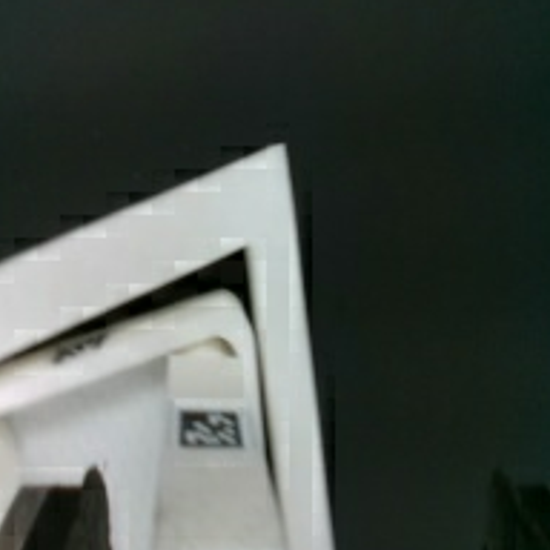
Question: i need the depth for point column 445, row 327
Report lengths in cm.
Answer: 25.0 centimeters

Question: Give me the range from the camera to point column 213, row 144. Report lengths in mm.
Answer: 219 millimeters

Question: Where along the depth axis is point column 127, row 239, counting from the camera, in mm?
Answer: 189 millimeters

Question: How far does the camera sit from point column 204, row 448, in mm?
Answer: 137 millimeters

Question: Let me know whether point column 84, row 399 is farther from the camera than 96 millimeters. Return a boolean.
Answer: True

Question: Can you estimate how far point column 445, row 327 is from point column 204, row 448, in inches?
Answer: 6.4 inches

